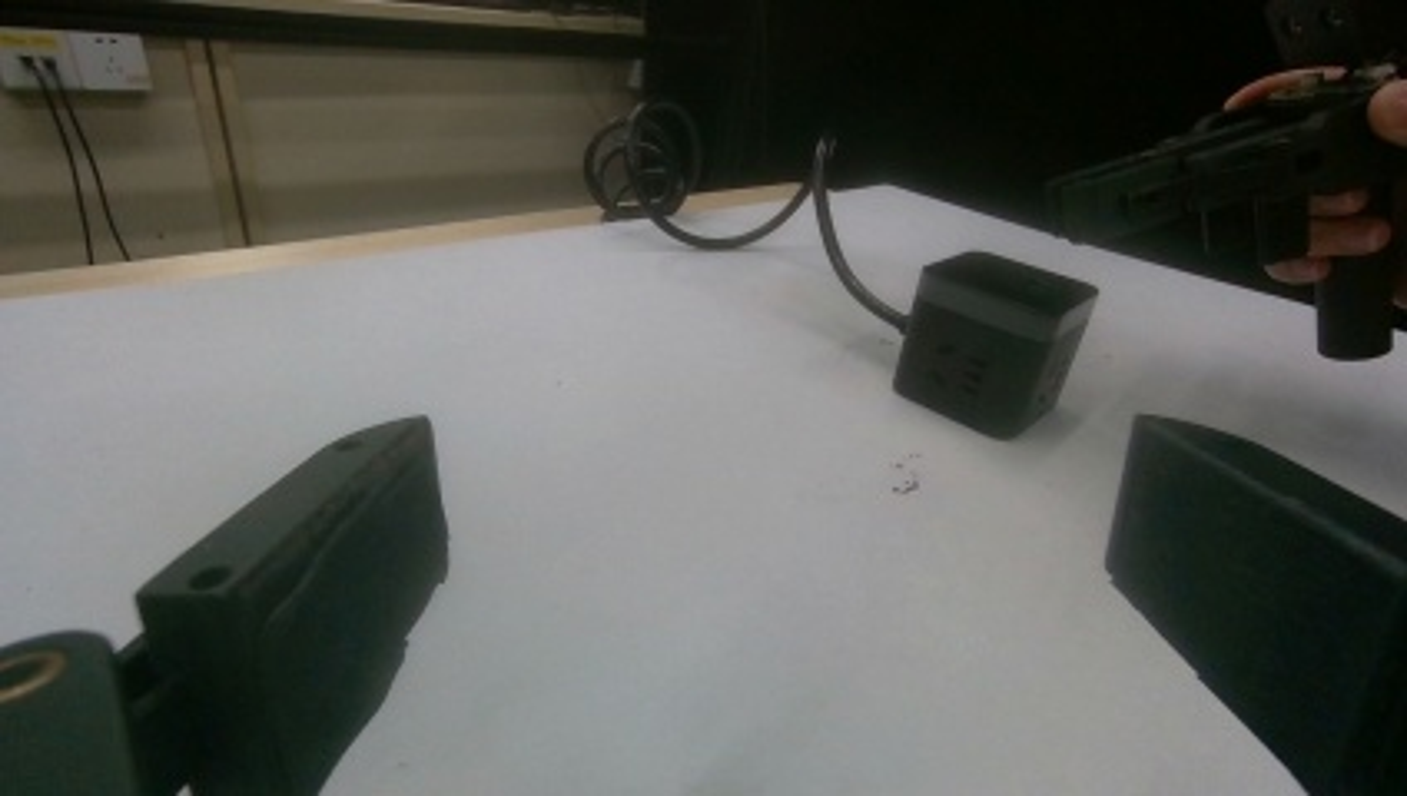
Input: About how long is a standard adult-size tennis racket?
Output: About 69 cm (27 inches)
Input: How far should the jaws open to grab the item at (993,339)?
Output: Around 6.9 centimeters.
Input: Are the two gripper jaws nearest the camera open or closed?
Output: Open
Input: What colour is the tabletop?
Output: The tabletop is white.
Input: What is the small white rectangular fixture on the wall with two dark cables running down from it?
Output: A wall socket panel
